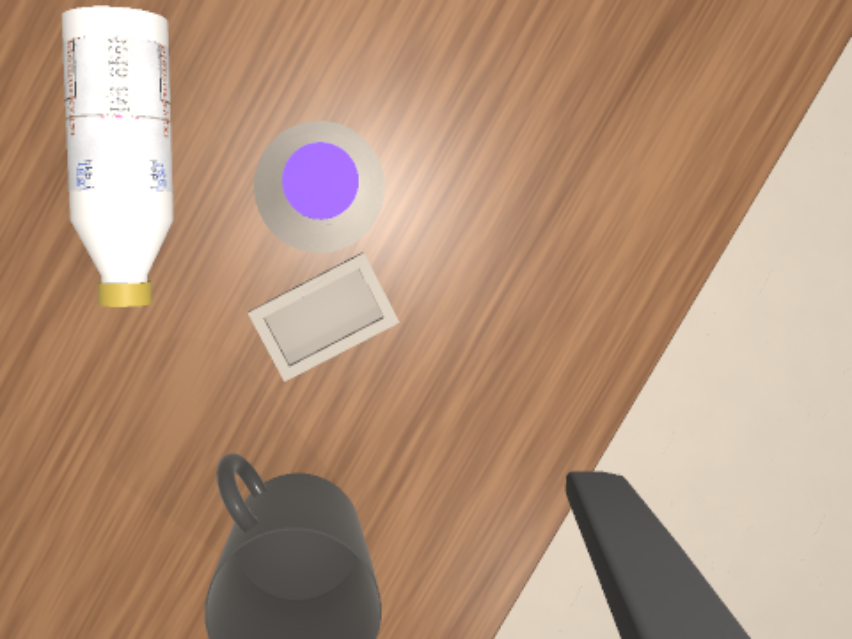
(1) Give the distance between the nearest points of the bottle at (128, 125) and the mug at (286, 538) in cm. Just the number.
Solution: 9.7
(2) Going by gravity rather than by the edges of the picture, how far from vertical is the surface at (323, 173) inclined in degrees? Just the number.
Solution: 90
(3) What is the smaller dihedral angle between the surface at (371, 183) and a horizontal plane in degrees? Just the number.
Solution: 65
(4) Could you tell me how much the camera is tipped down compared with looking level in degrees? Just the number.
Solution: 80
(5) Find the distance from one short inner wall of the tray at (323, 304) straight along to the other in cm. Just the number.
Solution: 6.5
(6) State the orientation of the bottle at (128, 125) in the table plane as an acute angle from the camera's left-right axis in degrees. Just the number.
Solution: 90
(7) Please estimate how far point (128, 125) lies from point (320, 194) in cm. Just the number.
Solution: 17.0
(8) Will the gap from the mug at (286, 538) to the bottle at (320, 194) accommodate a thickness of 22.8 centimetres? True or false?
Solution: false
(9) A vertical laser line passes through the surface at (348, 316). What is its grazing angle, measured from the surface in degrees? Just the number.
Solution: 90
